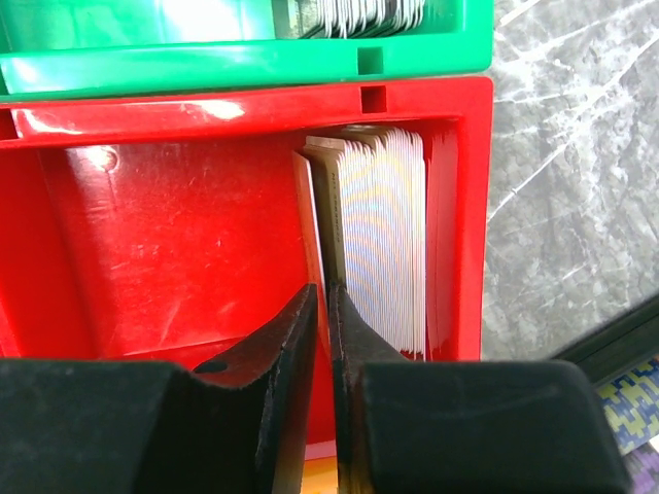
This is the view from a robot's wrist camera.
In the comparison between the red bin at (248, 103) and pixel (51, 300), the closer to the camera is the red bin at (248, 103).
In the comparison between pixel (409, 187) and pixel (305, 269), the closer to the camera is pixel (409, 187).
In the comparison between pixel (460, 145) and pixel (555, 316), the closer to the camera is pixel (460, 145).
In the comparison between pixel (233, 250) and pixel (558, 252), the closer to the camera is pixel (233, 250).
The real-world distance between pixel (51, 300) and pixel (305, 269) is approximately 0.11 metres.
